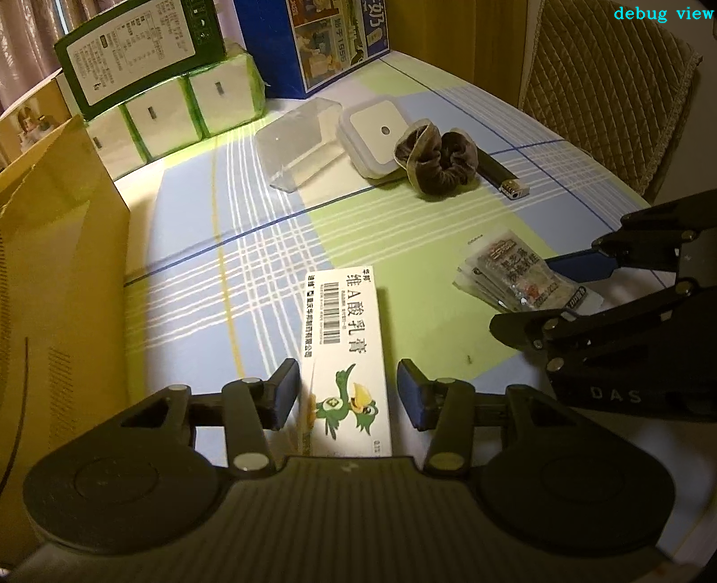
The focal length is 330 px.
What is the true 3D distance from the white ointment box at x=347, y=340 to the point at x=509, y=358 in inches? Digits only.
3.6
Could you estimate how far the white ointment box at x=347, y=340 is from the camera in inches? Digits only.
6.0
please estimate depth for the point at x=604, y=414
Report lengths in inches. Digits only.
5.3
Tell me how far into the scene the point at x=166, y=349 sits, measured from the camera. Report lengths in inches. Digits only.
7.8
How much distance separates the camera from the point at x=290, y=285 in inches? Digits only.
8.6
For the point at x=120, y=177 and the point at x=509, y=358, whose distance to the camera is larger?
point at x=120, y=177
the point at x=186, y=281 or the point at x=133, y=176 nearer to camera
point at x=186, y=281
